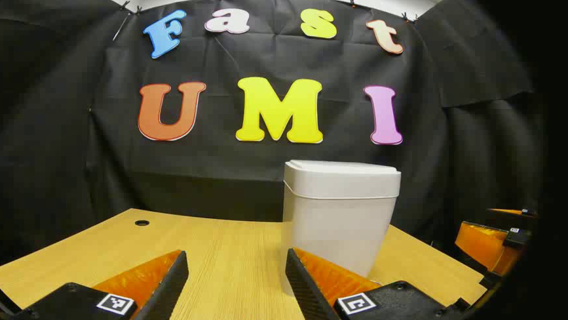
Q1. Give me the depth of pixel (406,132). Measure in m. Tell me briefly.
A1. Looks like 0.826 m.

Q2. ok so pixel (130,197) and pixel (310,18), which one is further away from the camera in this shot
Tell me briefly.
A2. Probably pixel (310,18).

Q3. Need depth of pixel (312,75) from the camera. Measure in m. Tell me briefly.
A3. Depth: 0.821 m.

Q4. Give me the range from the camera to pixel (365,71). Measure in m. Tell me briefly.
A4. The depth is 0.856 m.

Q5. Which of pixel (339,80) and pixel (202,164) is at the front, depth-wise? Tell me briefly.
A5. I'd say pixel (202,164).

